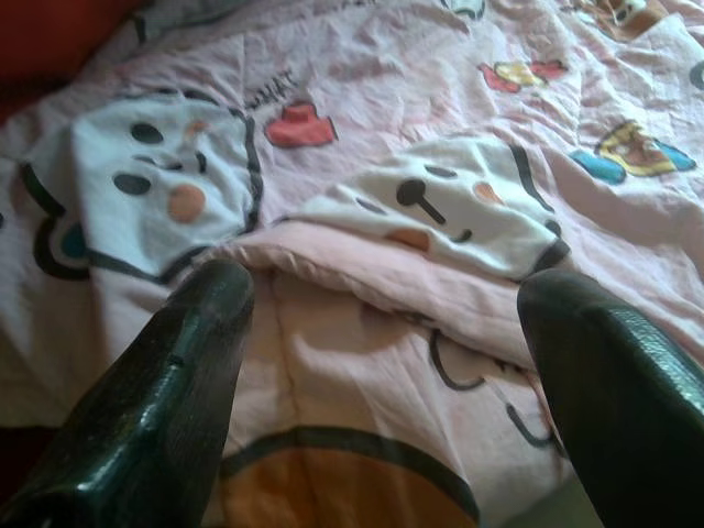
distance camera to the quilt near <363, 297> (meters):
0.24
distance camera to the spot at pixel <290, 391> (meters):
0.23
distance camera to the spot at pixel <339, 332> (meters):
0.24
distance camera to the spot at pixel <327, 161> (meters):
0.38
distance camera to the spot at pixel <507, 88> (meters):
0.50
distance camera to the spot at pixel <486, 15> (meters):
0.63
